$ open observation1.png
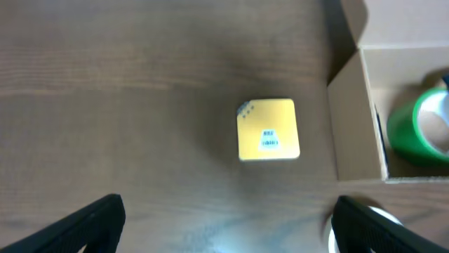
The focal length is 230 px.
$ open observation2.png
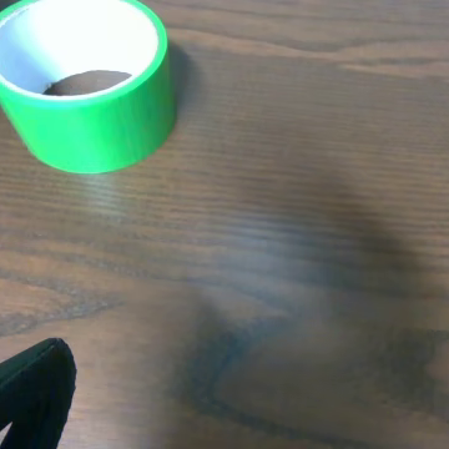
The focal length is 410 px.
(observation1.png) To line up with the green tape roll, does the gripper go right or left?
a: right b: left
a: right
